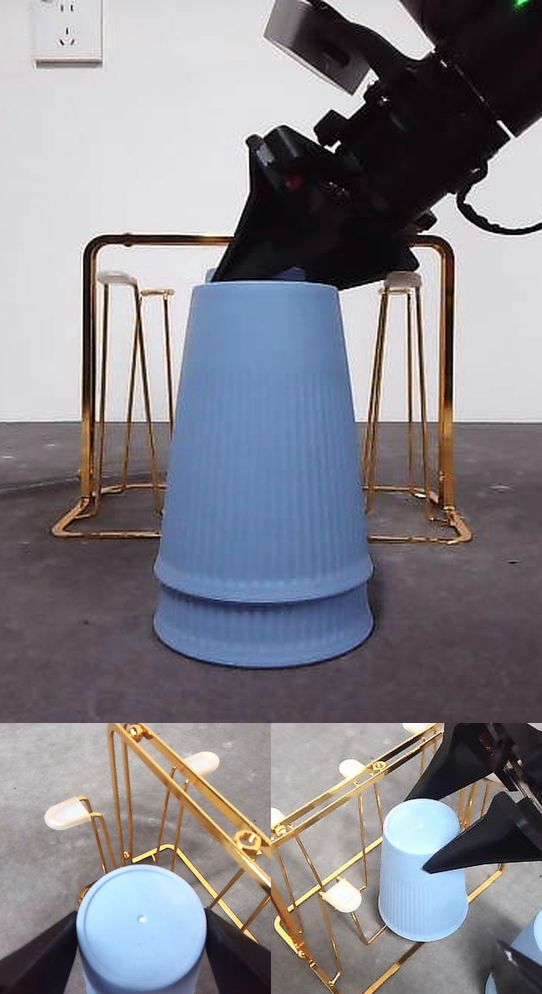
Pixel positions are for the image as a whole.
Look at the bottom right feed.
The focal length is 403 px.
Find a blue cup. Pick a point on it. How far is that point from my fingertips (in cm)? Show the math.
Where the fingertips would meet: pixel (370, 955), depth ≈ 12.3 cm
Blue cup: pixel (420, 884), depth ≈ 29.8 cm
Ahead = object depth - fingertip depth = 29.8 - 12.3 = 17.5 cm
Right of the fingertips ≈ 3.8 cm
Down from the fingertips ≈ -1.1 cm
Total distance = √(ahead² + right² + down²) = √(17.5² + 3.8² + (-1.1)²) = 17.9 cm
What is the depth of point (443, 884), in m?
0.302
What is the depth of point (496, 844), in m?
0.251
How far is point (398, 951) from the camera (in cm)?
39.7
